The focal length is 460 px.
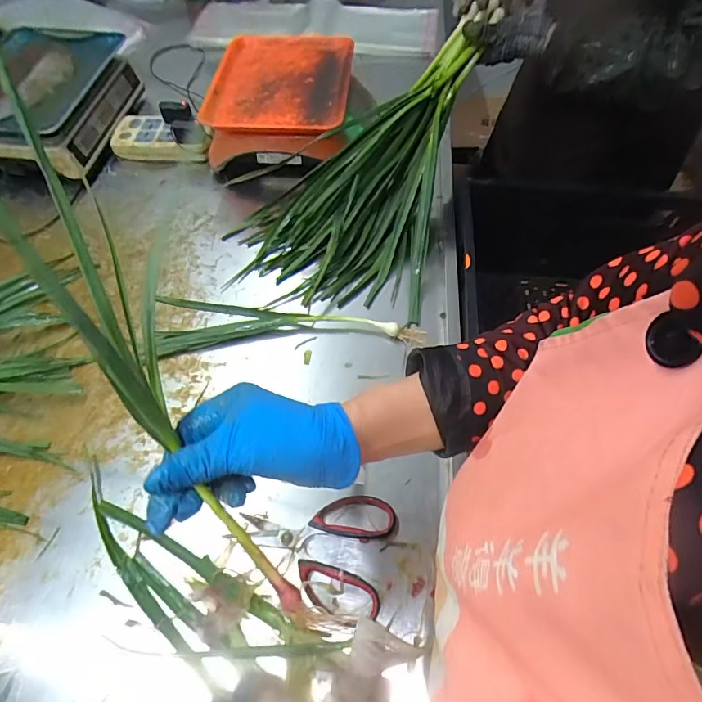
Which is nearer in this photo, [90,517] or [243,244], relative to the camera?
[90,517]

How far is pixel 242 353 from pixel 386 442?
0.364 metres

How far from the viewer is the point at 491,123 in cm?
151.4

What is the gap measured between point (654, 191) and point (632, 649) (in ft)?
2.787

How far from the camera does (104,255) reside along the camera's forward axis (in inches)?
27.74

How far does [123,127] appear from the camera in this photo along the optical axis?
0.871m

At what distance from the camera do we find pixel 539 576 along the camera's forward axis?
18.4cm

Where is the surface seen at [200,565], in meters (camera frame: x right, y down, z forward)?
(-0.158, 0.225, 0.483)

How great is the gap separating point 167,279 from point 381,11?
0.873 metres

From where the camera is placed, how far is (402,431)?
32.8 cm

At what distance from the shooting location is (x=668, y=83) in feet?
2.056

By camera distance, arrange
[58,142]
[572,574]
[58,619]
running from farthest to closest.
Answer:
1. [58,142]
2. [58,619]
3. [572,574]

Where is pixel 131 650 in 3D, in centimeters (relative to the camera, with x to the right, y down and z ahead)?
(-21.6, 29.5, 45.4)

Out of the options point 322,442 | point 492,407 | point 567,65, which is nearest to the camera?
point 322,442

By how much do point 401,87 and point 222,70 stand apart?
476mm

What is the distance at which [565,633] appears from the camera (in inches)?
6.84

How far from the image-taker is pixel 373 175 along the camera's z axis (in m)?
0.715

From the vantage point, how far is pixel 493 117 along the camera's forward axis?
1.500 meters

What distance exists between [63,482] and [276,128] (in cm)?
58.5

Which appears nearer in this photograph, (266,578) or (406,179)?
(266,578)

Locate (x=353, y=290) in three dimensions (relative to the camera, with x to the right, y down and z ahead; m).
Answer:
(0.003, -0.093, 0.700)

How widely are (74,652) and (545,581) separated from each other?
49.6 centimetres
